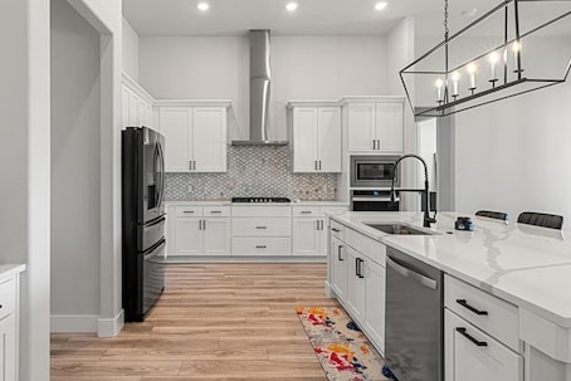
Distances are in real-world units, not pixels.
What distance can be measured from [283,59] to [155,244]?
3.93 metres

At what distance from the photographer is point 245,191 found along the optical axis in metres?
6.39

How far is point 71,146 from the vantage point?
9.85 feet

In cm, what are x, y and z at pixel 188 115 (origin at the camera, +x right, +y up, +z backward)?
(-146, 112, -584)

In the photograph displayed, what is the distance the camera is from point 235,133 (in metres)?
6.36

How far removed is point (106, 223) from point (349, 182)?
372 centimetres

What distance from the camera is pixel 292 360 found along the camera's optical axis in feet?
9.15

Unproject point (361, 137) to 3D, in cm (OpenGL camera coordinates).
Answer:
(107, 77, -595)

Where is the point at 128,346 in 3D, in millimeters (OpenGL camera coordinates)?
(-1145, -1132, -2887)

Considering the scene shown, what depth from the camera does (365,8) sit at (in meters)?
5.46

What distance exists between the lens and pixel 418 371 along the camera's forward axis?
213cm

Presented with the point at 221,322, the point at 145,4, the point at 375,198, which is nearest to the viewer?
the point at 221,322

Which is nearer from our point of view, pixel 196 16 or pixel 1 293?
pixel 1 293

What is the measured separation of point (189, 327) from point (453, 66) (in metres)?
6.09

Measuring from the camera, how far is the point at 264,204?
19.3 feet

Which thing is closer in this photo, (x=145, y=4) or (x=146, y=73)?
(x=145, y=4)

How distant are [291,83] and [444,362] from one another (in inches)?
205

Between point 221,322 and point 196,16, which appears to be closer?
point 221,322

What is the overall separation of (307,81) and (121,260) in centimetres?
433

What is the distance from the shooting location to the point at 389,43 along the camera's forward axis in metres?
6.45

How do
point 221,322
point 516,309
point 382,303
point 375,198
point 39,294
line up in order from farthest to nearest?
1. point 375,198
2. point 221,322
3. point 382,303
4. point 39,294
5. point 516,309

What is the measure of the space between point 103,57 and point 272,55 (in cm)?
379

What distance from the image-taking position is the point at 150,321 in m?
3.40
